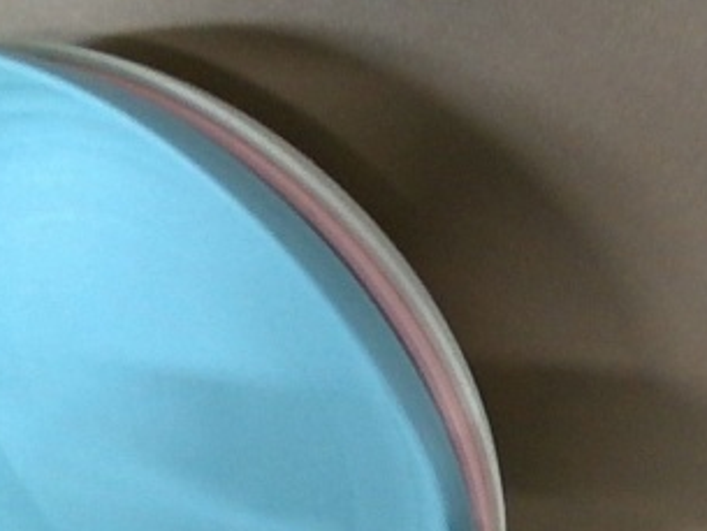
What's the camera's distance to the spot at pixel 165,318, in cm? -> ~20.4cm
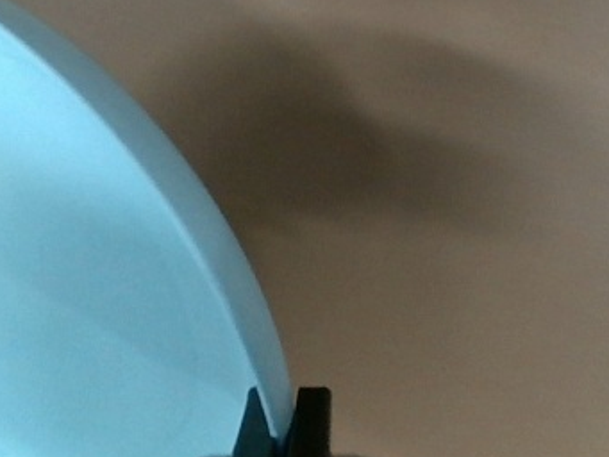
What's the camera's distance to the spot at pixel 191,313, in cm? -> ~17.0cm
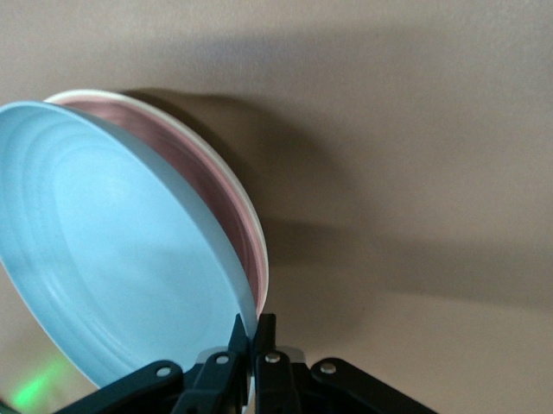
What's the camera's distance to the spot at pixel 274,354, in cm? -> ~11.8cm
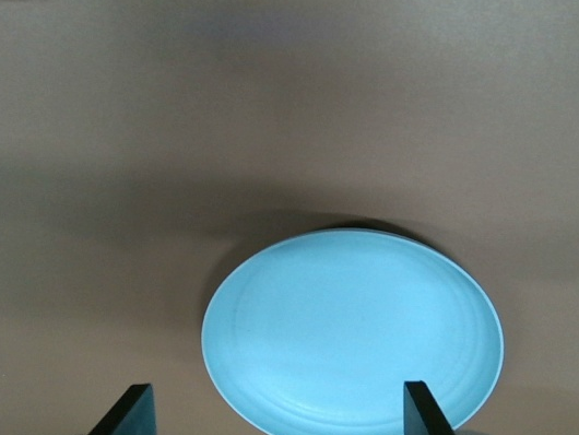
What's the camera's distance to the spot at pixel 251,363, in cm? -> ~31.4cm
